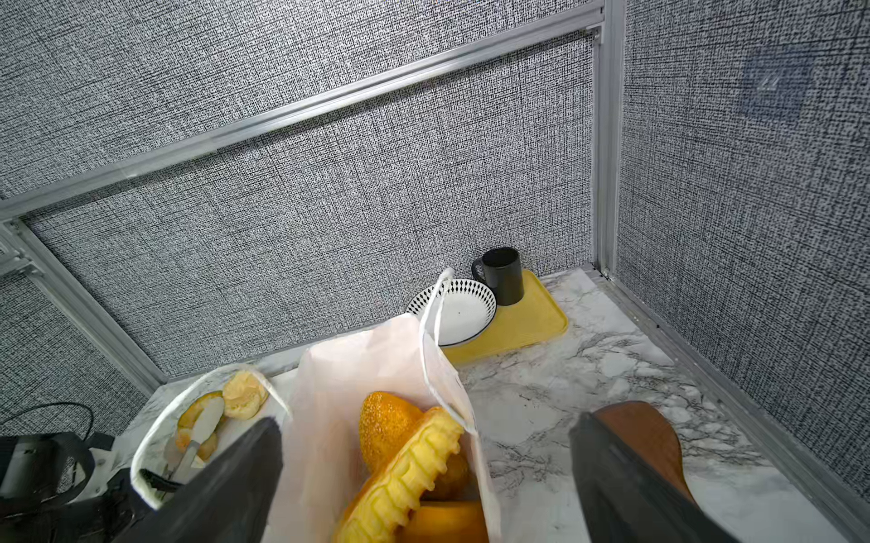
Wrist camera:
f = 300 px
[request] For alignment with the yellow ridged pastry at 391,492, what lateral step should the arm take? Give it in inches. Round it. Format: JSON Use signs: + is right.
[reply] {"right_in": -1}
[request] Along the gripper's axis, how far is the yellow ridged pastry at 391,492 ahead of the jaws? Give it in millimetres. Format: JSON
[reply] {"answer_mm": 86}
